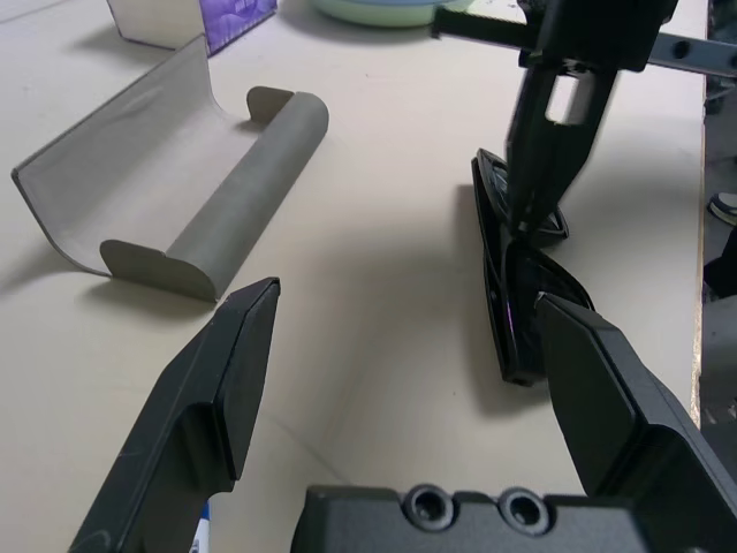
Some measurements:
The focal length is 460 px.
Operator: Distance of the spot at pixel (x=160, y=138) from the lens? Answer in a sentence.
Robot: It's 268 mm away.
Operator: Work out how far the spot at pixel (x=13, y=472) is from the camera's viewpoint. Tell me briefly.
Robot: 162 mm.
Operator: Report the depth value at the spot at pixel (x=536, y=479). Answer in a sentence.
Robot: The depth is 170 mm.
Operator: what is distance of the spot at pixel (x=302, y=304) to the camera
Tell me briefly.
Robot: Close to 218 mm.
